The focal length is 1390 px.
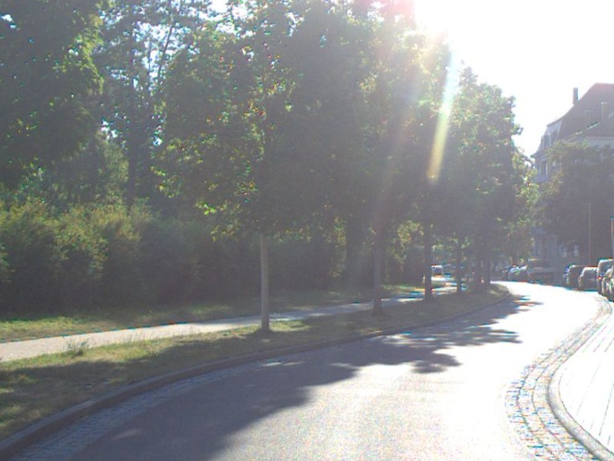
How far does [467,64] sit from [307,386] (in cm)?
3414

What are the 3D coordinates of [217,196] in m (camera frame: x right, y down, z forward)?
(-1.69, -0.61, 26.90)

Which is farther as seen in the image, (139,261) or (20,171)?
(139,261)

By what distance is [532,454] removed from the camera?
35.7ft

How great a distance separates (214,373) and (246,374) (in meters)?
0.59

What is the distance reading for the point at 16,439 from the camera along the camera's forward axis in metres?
11.9

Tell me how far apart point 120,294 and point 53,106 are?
1987cm

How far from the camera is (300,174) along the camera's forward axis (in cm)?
2859

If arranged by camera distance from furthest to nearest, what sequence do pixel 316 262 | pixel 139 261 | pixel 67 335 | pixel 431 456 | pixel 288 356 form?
pixel 316 262
pixel 139 261
pixel 67 335
pixel 288 356
pixel 431 456

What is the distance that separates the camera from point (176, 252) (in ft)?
131

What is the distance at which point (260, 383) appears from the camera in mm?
17521

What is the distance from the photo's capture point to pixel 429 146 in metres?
36.4

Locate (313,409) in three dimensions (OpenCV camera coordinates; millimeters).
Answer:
(71, 1713, 13996)

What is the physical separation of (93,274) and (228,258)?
11.8 metres

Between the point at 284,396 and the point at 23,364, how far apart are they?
5.18 metres

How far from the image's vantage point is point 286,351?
23.6 metres

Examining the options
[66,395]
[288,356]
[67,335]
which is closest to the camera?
[66,395]

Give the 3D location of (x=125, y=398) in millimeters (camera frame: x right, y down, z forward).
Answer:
(-2016, 1799, 15864)

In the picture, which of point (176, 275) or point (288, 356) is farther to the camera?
point (176, 275)

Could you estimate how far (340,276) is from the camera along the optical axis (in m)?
68.6

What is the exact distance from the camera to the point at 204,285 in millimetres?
43234

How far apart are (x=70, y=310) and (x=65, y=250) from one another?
6.18 feet

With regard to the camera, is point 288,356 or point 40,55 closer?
point 40,55
